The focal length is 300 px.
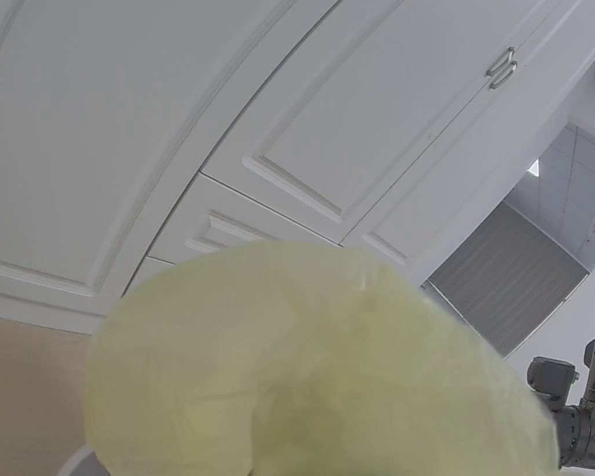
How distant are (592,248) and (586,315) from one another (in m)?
3.480

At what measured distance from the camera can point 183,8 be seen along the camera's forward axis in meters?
0.311

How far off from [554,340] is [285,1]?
7.980 ft

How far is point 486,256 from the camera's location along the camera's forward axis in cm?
547.7

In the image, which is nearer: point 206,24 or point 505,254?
point 206,24

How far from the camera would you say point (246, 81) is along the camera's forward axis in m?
0.408

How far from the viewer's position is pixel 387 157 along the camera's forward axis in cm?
62.4

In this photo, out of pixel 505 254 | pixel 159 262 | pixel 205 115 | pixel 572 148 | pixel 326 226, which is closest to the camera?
pixel 205 115

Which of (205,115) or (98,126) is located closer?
(98,126)

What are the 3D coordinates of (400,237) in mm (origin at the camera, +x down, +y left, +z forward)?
(-3, -297, 844)

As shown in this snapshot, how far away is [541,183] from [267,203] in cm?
506.1

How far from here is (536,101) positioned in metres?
0.716

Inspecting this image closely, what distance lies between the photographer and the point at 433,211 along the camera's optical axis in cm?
83.9

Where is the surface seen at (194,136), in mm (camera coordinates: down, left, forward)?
(-150, 153, 427)

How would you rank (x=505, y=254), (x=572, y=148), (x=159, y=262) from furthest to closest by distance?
(x=505, y=254), (x=572, y=148), (x=159, y=262)

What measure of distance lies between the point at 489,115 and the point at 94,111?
0.848m

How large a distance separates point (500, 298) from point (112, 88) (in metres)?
6.495

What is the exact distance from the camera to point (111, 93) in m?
0.336

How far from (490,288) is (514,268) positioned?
0.622 m

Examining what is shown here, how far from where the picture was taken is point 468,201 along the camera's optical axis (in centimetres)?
89.4

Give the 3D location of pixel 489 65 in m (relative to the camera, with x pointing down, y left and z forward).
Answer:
(-0.408, -0.435, 0.566)

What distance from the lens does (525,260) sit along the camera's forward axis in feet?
16.202

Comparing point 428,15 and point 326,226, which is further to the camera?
point 326,226
